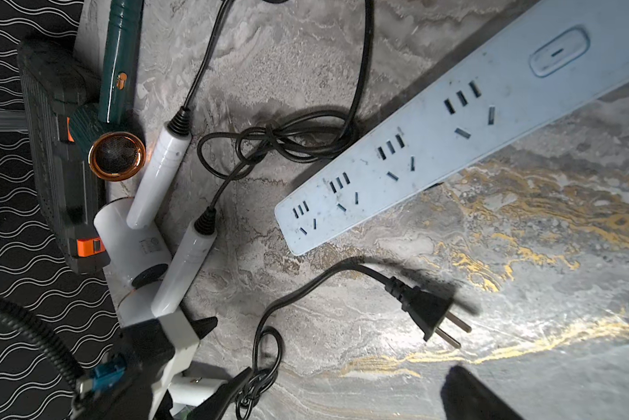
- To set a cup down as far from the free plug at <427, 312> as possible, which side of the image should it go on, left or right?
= left
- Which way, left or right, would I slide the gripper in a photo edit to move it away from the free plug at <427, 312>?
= left
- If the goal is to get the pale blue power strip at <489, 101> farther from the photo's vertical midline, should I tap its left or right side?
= left
